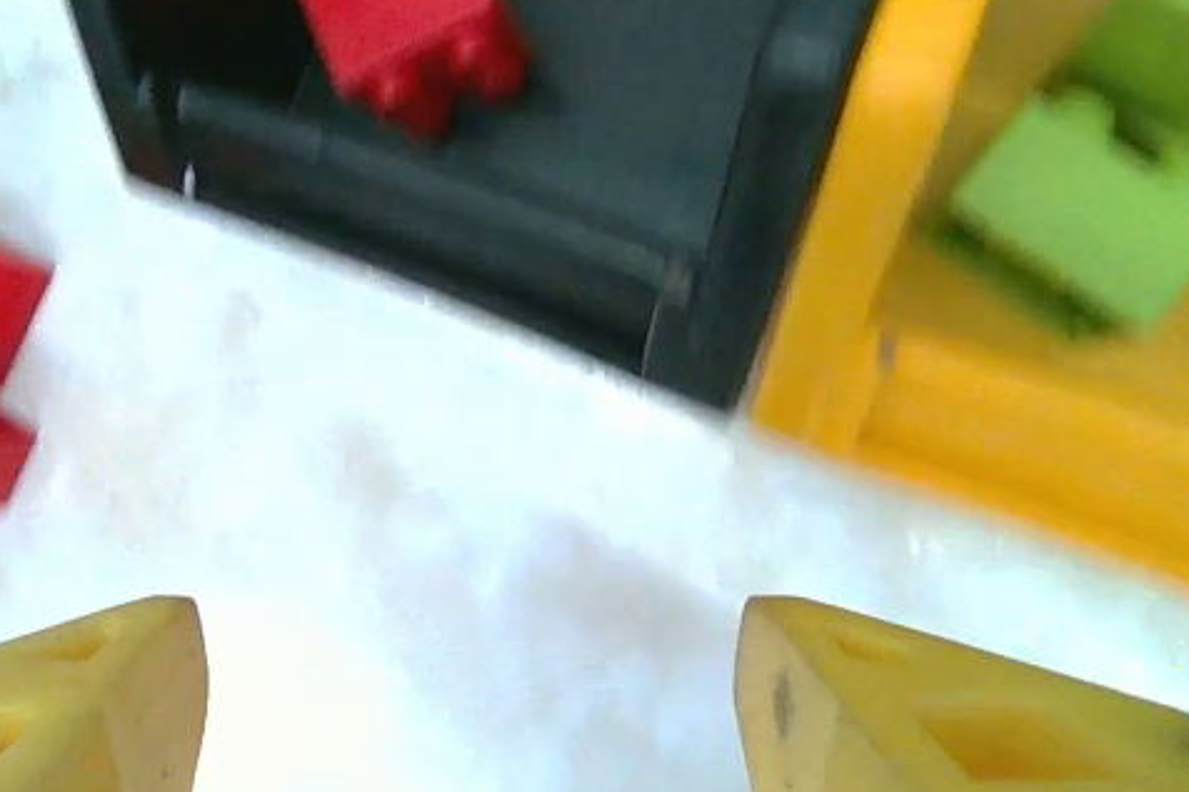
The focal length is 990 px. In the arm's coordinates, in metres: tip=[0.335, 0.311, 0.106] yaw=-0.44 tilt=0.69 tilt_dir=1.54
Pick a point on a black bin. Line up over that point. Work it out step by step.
Black bin: pixel (418, 238)
Spot straight below the gripper: (626, 549)
Gap right in the image ≈ -0.024 m
Gap up in the image ≈ 0.052 m
Image right, in the arm's axes = (cos(yaw), sin(yaw)) = (cos(-0.44), sin(-0.44)) = (0.905, -0.426)
Image up, in the arm's axes = (-sin(yaw), cos(yaw)) = (0.426, 0.905)
Move = gap right × image right + gap up × image up = -0.024 × (0.905, -0.426) + 0.052 × (0.426, 0.905) = (0.000, 0.057) m
Target = tip + move = (0.335, 0.311) + (0.000, 0.057) = (0.335, 0.368) m
Distance to move = √(0.000² + 0.057²) = 0.057 m
Already lined up (within 0.02 m)? 0.057 ≥ 0.02, so no
